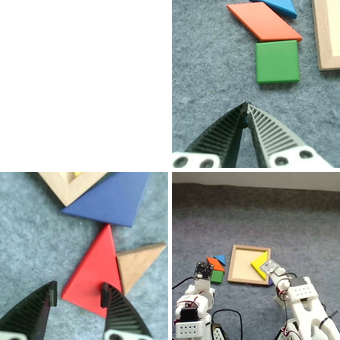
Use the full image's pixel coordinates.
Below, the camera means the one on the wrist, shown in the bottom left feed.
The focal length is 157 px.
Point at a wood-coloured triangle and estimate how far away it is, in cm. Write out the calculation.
Position in the image: (135, 263)
Endpoints: (123, 251), (146, 270)
Apparent size = √((146 − 123)² + (270 − 251)²) = 30 px
Physical size ≈ 2.3 cm
Depth = focal length × physical size ÷ apparent size = 157 × 2.3 ÷ 30 = 12.0 cm
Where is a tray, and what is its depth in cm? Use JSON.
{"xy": [68, 190], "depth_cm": 10.0}
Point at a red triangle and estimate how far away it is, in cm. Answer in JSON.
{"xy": [95, 270], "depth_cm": 12.7}
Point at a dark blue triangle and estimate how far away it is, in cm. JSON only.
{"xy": [115, 200], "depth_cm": 10.2}
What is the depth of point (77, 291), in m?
0.137
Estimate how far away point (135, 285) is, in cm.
13.6
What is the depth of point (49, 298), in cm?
11.1
